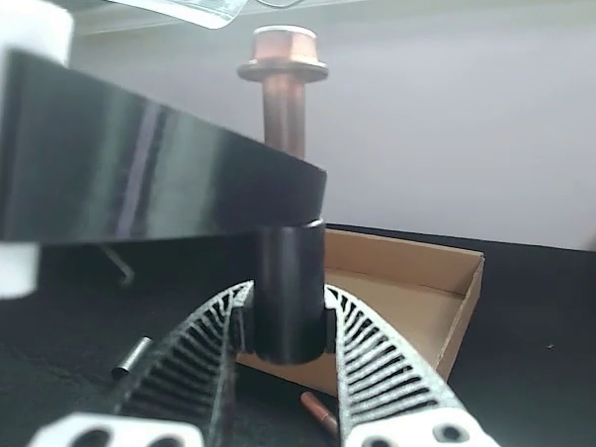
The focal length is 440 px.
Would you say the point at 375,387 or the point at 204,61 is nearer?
the point at 375,387

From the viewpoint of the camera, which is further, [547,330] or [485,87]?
[485,87]

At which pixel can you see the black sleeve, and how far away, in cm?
(288, 255), 11.3 cm

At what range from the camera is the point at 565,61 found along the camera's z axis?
15.32 inches

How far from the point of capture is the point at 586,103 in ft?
1.290

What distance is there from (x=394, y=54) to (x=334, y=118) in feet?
0.317

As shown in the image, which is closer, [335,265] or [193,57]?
[335,265]

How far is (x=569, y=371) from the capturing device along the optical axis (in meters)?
0.294

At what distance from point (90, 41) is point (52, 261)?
12.81 inches

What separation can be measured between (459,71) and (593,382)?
29.7cm

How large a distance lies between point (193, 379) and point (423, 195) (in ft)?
1.450

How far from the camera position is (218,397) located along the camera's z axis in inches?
3.58

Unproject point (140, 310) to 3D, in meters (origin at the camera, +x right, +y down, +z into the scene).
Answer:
(-0.145, 0.080, 0.420)

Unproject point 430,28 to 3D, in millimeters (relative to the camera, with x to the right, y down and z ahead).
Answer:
(129, -190, 433)

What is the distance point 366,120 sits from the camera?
499mm

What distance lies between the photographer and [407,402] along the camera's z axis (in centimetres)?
8.5

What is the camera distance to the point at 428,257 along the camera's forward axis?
0.388 meters

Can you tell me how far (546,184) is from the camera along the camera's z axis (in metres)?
0.433
